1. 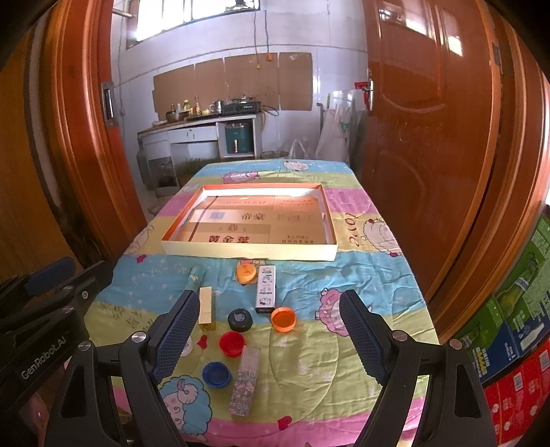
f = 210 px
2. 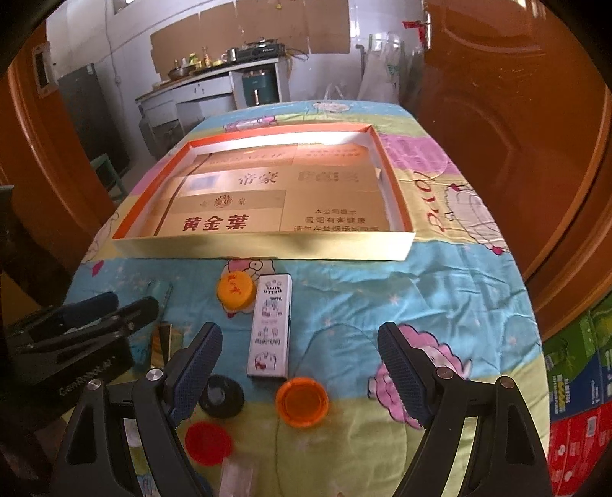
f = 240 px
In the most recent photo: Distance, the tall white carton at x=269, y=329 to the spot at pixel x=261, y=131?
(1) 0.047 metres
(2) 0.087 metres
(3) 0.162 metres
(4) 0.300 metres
4

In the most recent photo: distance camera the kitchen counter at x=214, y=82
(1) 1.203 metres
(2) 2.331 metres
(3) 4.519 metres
1

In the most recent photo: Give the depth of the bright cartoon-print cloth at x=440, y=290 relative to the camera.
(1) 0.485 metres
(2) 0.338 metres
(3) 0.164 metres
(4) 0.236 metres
3

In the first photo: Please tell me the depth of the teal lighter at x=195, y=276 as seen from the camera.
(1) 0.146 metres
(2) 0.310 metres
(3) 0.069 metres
2

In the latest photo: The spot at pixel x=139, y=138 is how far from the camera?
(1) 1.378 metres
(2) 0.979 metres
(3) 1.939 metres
3

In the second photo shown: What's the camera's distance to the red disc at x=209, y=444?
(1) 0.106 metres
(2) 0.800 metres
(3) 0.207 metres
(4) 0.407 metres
1

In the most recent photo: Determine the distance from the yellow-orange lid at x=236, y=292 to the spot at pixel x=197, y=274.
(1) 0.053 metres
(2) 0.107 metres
1

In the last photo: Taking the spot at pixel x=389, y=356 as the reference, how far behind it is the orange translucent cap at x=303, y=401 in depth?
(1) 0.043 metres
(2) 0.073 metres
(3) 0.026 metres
3

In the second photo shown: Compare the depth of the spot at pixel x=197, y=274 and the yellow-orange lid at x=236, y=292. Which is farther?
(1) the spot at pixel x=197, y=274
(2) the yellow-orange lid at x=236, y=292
1

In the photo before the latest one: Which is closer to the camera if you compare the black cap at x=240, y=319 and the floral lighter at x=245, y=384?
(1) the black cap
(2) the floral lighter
2

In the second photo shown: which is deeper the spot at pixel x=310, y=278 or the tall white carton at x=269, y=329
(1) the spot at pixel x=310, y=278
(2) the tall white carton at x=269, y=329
1

